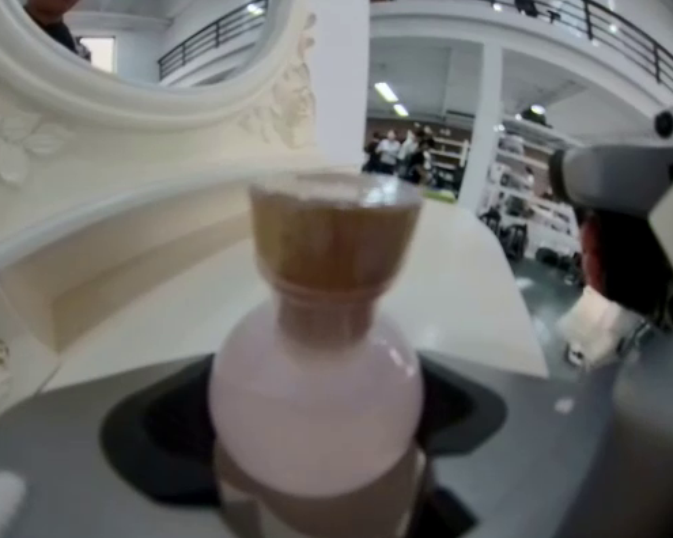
- I need the actual distance from the spot at pixel (193, 258) to the spot at pixel (427, 224), not the on-screen one. Roughly is fine. Use a full sentence.
- Between the spot at pixel (193, 258) and the spot at pixel (427, 224), the distance is 14 in.
- Let me know whether the spot at pixel (193, 258) is farther from the camera than 6 in. Reply YES or NO.
- YES
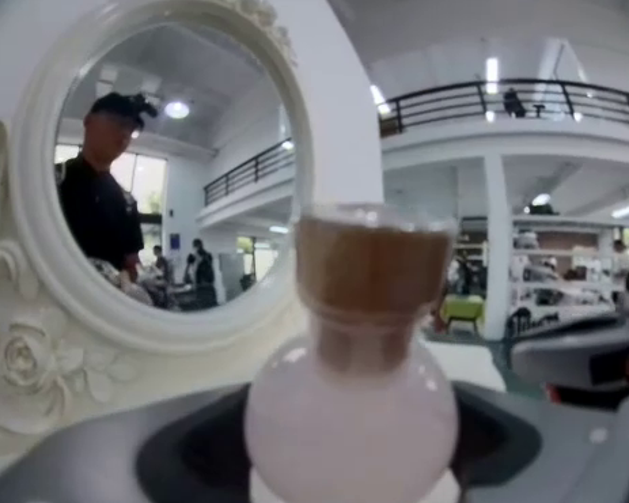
- I need the actual distance from the spot at pixel (462, 169) to the spot at pixel (345, 173), not the on-screen one. Roughly is fine. Use a full sentence.
- Between the spot at pixel (462, 169) and the spot at pixel (345, 173), the distance is 110 in.
- Let me know whether the spot at pixel (306, 113) is farther from the camera than 30 in. Reply YES or NO.
- NO
